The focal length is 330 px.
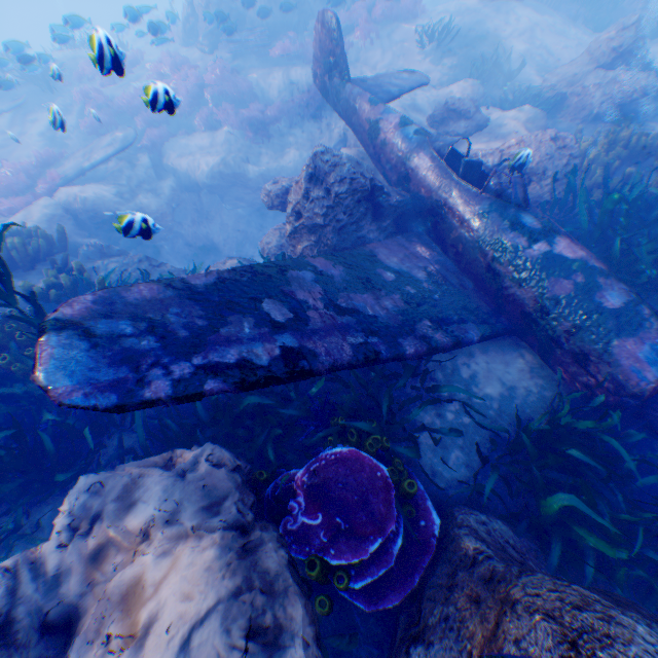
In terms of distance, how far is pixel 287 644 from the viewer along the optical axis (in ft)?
6.84

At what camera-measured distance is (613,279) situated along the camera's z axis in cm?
453

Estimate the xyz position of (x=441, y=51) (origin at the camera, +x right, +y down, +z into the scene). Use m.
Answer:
(4.70, -11.57, 13.74)

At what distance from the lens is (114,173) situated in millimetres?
13758

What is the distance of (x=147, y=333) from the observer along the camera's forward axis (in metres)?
3.22

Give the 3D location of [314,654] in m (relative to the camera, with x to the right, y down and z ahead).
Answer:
(-0.10, 2.07, 2.10)

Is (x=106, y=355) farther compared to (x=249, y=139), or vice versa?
(x=249, y=139)

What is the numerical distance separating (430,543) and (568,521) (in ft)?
4.93

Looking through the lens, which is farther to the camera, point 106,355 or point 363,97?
point 363,97

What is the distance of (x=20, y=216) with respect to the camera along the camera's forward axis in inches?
388

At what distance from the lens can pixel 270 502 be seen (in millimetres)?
3689

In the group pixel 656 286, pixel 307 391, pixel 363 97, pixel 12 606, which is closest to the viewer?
pixel 12 606

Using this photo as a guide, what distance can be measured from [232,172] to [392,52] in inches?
343

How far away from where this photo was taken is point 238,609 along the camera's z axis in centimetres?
218

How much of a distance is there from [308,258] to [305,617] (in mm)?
4399

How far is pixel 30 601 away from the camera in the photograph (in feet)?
9.05

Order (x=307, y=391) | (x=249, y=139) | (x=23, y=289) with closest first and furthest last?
(x=307, y=391) → (x=23, y=289) → (x=249, y=139)

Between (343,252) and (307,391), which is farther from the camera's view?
(343,252)

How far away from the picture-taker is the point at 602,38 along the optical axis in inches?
403

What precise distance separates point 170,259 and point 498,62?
1522 centimetres

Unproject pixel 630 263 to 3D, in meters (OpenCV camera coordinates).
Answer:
(5.11, -1.11, 5.57)

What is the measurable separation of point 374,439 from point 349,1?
21.5m

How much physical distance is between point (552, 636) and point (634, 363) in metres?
3.42
